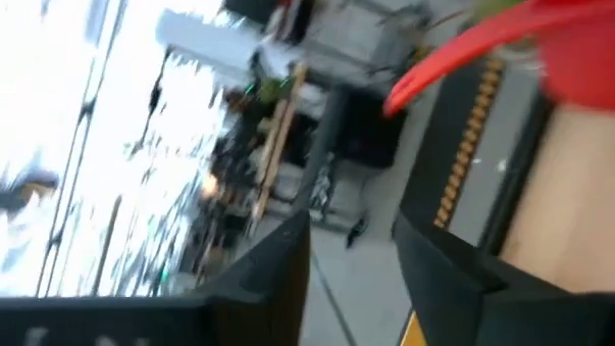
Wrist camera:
gripper centering move for the red measuring cup at (587, 15) - right 7.6 cm, up 6.5 cm
forward gap from the jaw tips along the gripper's axis to the red measuring cup at (587, 15) - 2.2 cm
